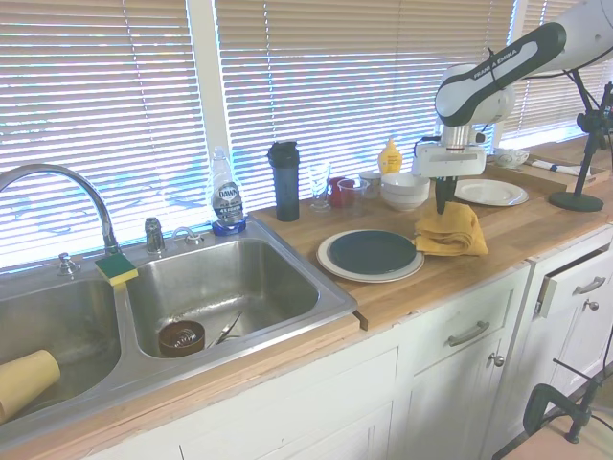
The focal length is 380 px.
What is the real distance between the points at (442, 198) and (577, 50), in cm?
42.0
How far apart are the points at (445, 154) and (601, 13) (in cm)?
39.0
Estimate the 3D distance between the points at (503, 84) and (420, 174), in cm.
27.4
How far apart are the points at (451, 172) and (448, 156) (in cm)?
3.9
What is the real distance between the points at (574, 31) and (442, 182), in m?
0.406
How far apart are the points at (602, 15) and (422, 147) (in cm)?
39.0
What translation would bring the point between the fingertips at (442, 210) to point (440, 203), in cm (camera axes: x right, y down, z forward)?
-1.1, -1.7, -1.1
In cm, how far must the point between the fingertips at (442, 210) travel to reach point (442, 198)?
3.8
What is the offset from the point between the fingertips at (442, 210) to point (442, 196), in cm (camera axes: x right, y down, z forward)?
-0.9, -3.3, -2.6
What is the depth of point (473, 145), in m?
0.922
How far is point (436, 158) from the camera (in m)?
0.915
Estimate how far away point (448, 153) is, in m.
0.921
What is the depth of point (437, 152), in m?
0.908
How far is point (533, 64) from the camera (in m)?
0.640
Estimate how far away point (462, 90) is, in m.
0.740
